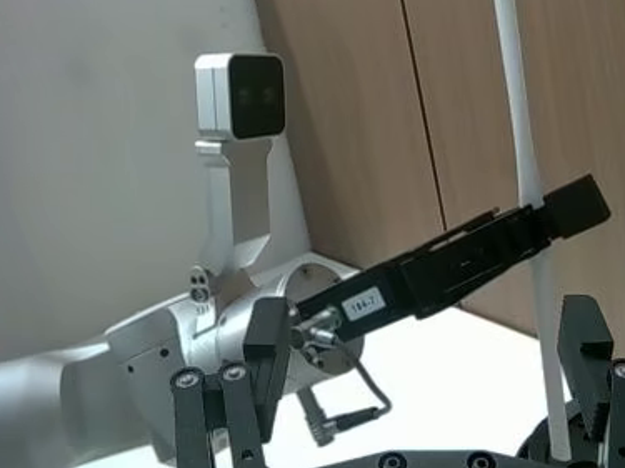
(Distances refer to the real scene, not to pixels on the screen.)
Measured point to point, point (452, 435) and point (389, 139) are 34.0 cm apart.
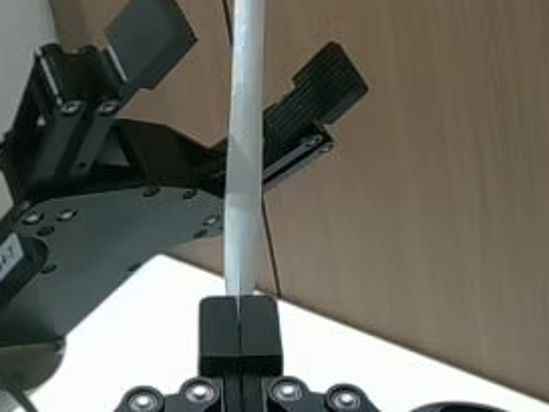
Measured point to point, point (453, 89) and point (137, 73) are 30.9 cm apart.
